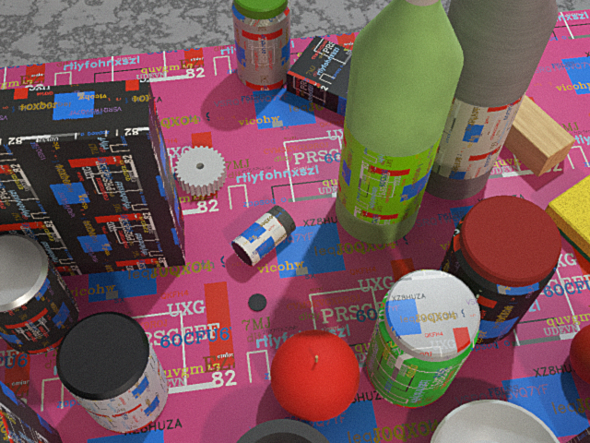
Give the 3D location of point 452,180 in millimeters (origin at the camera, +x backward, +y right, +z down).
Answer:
(-728, 164, -43)

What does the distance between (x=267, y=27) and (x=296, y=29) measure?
116.4 centimetres

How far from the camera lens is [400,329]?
537mm

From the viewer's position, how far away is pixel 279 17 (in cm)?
74.4

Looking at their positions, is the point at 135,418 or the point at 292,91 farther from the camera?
the point at 292,91

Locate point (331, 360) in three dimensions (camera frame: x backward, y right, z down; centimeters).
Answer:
(-59.1, 3.1, 11.7)

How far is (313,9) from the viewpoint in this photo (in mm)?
1905

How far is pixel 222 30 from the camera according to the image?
6.107ft

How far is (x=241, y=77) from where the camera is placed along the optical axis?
829mm

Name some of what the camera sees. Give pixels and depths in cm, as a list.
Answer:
- box (89, 176): 56.6 cm

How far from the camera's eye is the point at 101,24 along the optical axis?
6.135 ft

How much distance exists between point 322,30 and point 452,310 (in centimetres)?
144.0

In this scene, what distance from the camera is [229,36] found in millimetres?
1851

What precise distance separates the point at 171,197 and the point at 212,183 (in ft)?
0.339

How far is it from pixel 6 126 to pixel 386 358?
349 millimetres

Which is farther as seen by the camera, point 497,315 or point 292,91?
point 292,91

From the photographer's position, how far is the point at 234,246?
2.320 feet

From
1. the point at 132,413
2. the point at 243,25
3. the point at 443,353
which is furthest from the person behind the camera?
the point at 243,25
